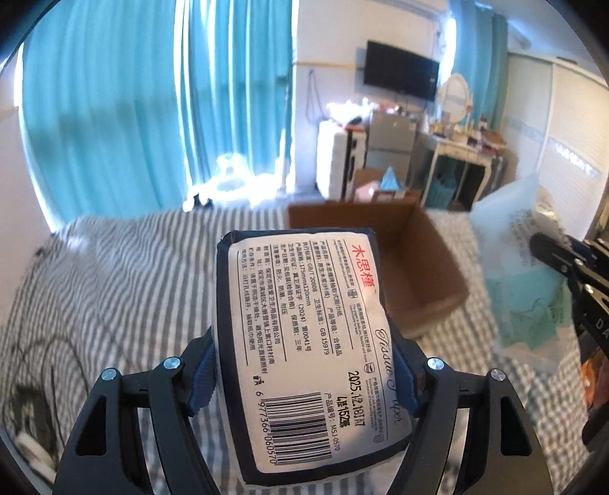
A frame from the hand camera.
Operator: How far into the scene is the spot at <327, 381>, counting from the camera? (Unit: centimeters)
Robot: 8.0 cm.
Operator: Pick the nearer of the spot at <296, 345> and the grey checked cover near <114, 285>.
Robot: The spot at <296, 345>.
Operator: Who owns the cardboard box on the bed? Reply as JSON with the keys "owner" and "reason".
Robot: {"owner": null, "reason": "The photo can't show who owns the box."}
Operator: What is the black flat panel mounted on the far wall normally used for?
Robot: Watching programmes or videos
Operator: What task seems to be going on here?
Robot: A gripper is holding a labelled pack above a bed, perhaps to place it in the open cardboard box.
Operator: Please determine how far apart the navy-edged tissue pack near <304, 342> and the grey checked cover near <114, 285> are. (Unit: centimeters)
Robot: 40.5 cm.
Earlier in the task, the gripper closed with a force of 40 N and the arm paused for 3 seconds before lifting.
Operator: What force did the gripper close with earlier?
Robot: 40 N
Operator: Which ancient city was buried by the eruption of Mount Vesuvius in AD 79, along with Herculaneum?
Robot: Pompeii
